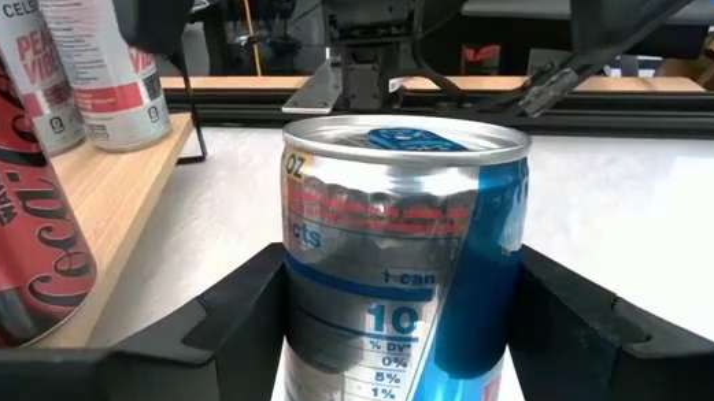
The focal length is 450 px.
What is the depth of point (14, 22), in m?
0.277
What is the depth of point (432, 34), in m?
0.679
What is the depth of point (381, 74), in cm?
40.9
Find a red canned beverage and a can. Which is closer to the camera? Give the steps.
Red canned beverage: at (113, 71), depth ~ 28.6 cm
Can: at (406, 185), depth ~ 7.3 cm
Depths: 7.3 < 28.6
Answer: can
